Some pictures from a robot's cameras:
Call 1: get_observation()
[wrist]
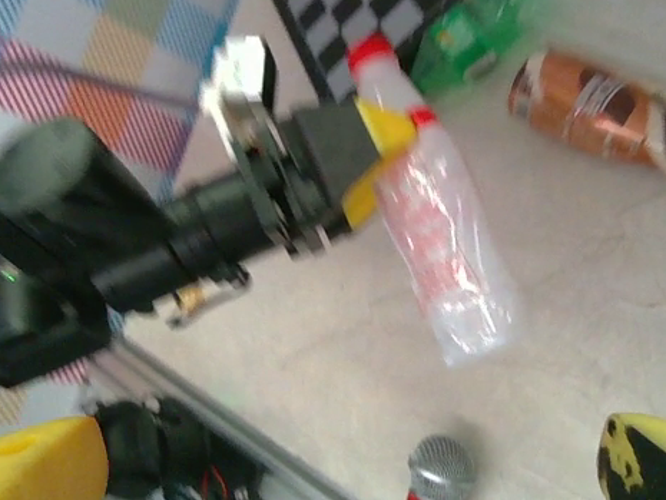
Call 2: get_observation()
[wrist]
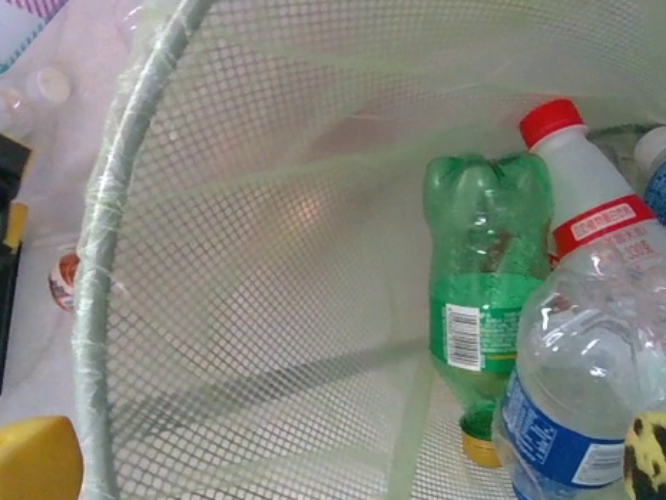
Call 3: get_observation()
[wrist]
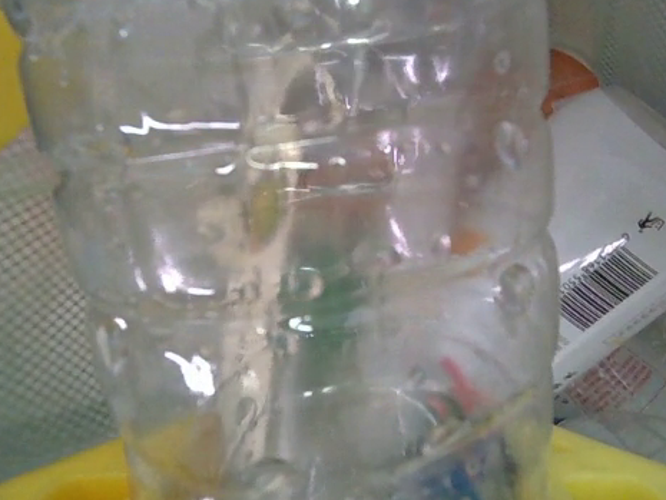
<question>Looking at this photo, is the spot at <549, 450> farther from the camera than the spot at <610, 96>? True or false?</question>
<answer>False</answer>
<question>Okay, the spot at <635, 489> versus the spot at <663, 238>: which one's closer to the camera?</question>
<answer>The spot at <635, 489></answer>
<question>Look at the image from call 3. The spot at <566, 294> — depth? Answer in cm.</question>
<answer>16.1 cm</answer>
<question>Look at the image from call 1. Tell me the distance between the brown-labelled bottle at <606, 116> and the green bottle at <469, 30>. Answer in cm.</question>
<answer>15.3 cm</answer>
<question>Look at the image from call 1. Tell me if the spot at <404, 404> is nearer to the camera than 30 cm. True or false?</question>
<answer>False</answer>
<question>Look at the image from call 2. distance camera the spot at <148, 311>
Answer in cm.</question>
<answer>16.5 cm</answer>
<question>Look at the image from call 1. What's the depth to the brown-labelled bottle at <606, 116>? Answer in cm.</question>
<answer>38.7 cm</answer>
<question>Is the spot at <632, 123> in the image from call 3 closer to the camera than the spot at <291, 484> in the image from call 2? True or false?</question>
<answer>True</answer>
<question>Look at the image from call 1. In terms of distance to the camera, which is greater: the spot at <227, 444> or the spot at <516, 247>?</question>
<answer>The spot at <227, 444></answer>
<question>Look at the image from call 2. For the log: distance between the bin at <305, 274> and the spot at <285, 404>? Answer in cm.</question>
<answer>5.2 cm</answer>
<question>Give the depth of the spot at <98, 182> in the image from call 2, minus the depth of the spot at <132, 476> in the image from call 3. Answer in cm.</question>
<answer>7.9 cm</answer>
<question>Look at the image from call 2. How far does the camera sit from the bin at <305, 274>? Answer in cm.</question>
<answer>23.1 cm</answer>
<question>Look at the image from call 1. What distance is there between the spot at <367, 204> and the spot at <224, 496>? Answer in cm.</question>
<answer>39.9 cm</answer>
